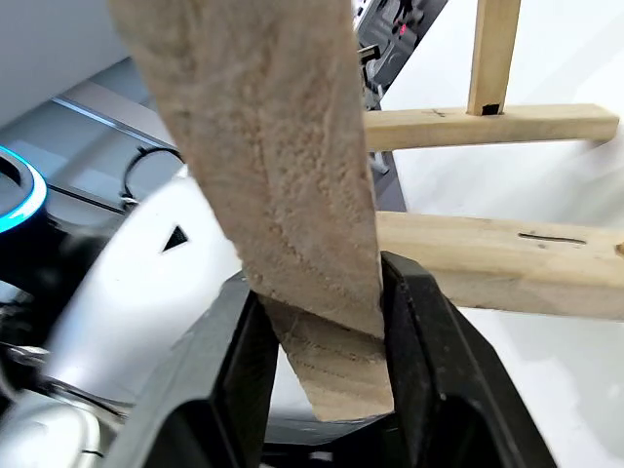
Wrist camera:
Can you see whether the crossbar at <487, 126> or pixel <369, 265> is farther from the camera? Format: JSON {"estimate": "crossbar at <487, 126>"}
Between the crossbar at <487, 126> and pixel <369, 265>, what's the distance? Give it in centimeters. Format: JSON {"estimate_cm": 23.7}
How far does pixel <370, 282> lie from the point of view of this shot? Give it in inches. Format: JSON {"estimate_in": 2.7}
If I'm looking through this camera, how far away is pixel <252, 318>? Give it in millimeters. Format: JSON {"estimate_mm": 65}
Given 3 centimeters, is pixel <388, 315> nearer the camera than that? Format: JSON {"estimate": false}
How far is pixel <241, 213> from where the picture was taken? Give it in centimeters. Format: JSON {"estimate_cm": 6.0}
